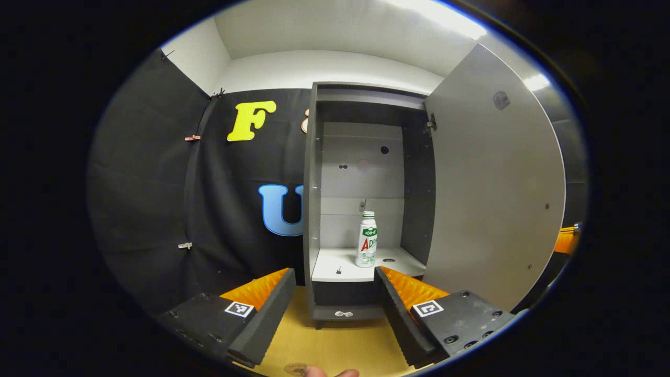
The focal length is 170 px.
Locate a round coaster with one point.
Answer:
(296, 369)

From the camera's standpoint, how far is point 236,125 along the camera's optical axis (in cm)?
80.8

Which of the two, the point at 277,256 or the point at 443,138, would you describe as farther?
the point at 277,256

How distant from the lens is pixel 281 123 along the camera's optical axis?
33.72 inches

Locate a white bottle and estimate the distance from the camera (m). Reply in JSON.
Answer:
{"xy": [366, 239], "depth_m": 0.480}

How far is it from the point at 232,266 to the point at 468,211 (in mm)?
1120

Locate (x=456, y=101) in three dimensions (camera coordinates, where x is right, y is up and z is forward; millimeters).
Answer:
(304, 251, 273)

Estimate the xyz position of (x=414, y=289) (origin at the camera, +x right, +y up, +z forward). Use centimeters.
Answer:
(5.9, -8.1, 9.1)

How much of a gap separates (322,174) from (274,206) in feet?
1.101

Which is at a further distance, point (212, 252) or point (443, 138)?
point (212, 252)

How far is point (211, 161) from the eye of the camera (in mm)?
771

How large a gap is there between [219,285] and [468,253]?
1.278 metres

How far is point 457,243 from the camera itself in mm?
293

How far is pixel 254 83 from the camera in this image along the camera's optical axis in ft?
2.777

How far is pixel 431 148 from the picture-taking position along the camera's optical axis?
1.453 feet

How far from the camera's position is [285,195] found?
831mm

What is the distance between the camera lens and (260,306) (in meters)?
0.074

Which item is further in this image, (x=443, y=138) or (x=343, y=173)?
(x=343, y=173)

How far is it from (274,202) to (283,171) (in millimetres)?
191

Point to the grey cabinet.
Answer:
(313, 209)
